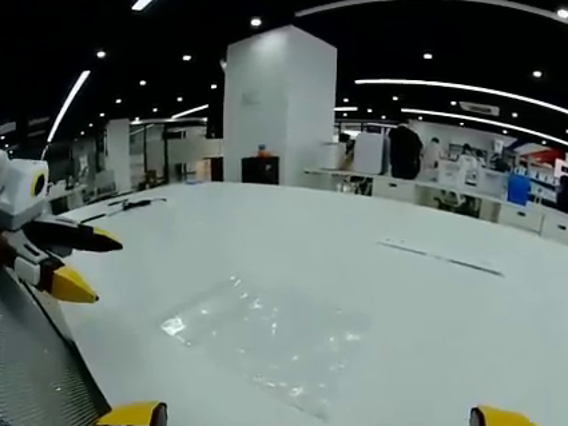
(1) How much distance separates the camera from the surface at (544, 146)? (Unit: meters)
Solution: The camera is 4.248 meters from the surface at (544, 146).
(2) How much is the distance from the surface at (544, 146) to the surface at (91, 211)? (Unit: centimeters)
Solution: Close to 751.1 centimeters.
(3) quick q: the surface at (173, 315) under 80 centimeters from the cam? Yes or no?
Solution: yes
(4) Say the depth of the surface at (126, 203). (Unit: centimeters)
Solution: 122.2 centimeters from the camera.
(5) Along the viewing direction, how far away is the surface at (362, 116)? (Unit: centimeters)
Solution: I'd estimate 585.8 centimeters.
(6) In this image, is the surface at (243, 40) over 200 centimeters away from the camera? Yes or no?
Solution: yes
